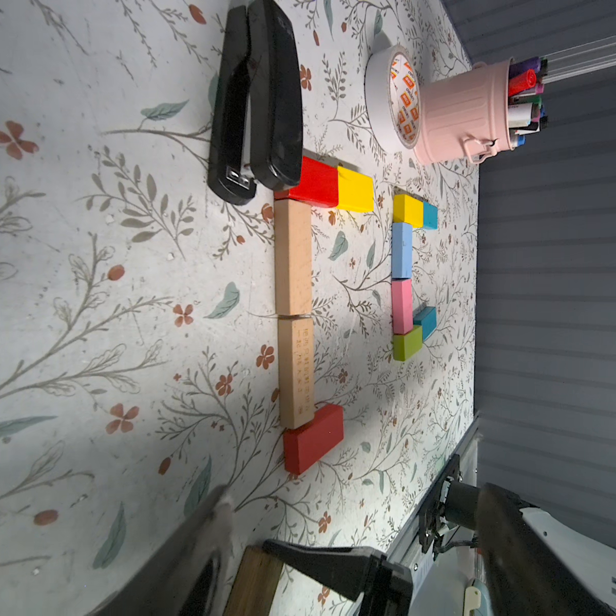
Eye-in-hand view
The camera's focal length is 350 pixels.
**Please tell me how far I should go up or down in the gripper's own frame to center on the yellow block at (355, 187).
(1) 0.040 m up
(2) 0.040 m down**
(1) 0.040 m up

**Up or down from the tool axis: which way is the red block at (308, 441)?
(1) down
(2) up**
(1) down

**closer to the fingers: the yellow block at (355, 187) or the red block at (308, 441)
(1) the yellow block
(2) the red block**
(2) the red block

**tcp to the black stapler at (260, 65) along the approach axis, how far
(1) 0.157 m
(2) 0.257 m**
(1) 0.157 m

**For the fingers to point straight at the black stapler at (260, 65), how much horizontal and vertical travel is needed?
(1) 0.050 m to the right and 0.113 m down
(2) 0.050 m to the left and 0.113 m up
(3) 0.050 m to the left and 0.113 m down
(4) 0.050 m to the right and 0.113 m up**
(2) 0.050 m to the left and 0.113 m up

